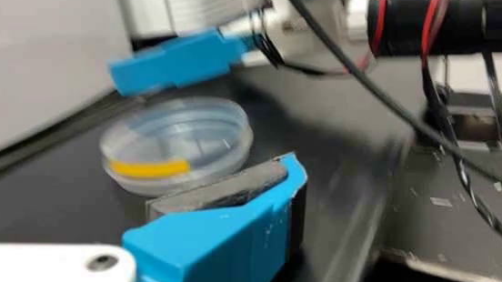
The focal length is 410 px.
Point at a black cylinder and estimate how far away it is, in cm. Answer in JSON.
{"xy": [488, 16], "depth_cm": 21.3}
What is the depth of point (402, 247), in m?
0.372
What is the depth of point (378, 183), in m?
0.201
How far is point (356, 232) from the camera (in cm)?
17.1
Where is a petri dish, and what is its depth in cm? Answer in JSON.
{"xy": [173, 126], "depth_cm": 28.0}
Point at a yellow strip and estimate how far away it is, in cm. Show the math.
Position in the image: (179, 166)
Edges: (111, 169), (189, 169)
Size in the image = 189 - 111 = 78 px
Real size ~ 4.5 cm
Depth = focal length * real size / size in the image = 410 * 4.5 / 78 = 23.7 cm
